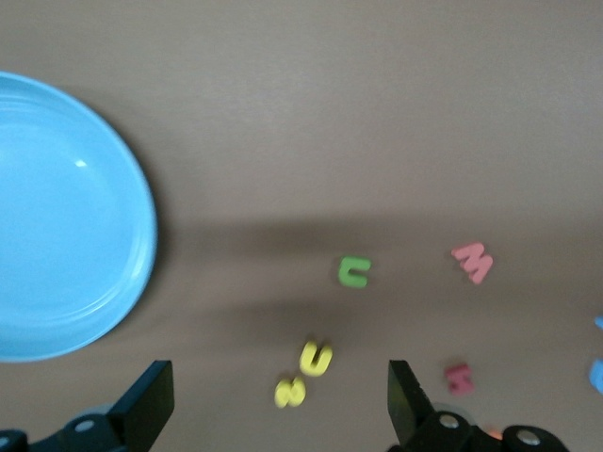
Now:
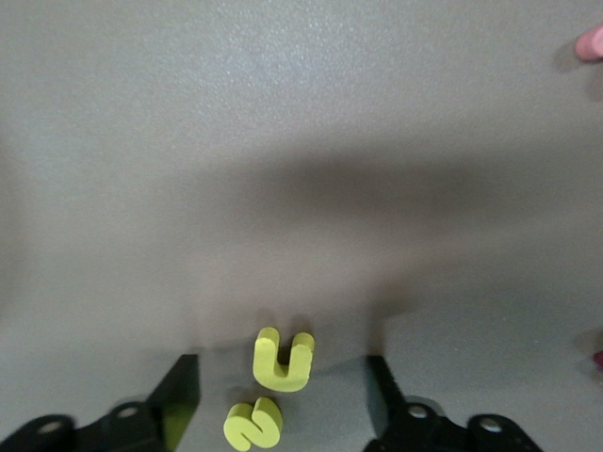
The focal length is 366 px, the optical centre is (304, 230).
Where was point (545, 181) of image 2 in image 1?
[436, 297]
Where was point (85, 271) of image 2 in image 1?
[227, 300]
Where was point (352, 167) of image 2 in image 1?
[367, 277]
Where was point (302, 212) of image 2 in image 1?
[342, 292]
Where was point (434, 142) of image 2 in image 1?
[400, 274]
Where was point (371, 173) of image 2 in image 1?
[373, 281]
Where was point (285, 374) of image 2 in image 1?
[315, 367]
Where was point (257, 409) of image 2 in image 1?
[294, 383]
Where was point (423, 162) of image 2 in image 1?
[394, 281]
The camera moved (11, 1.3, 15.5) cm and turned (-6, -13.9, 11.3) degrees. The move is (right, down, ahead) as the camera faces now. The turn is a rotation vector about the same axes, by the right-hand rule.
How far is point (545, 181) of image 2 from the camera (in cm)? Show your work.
In image 1: (436, 297)
Lens distortion: small
With the camera's turn undone = (436, 297) rotated by (6, 13.9, -11.3) degrees = (554, 225)
Shift in y = 225 - 181 = 44 px
Pixels from centre = 225 - 230 = -5 px
Depth = (focal length * move down - pixels from centre * move ahead) / shift = (366 * 1.3 - (-5) * 15.5) / 44 = (475.8 - (-77.5)) / 44 = 553.3 / 44 = 12.6 cm
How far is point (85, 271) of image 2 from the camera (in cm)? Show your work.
In image 1: (227, 300)
Lens distortion: small
With the camera's turn undone = (227, 300) rotated by (6, 13.9, -11.3) degrees = (328, 265)
Shift in x = 328 - 85 = 243 px
Pixels from centre = 328 - 304 = 24 px
Depth = (focal length * move right - pixels from centre * move ahead) / shift = (366 * 11 - 24 * 15.5) / 243 = (4026 - 372) / 243 = 3654 / 243 = 15.0 cm
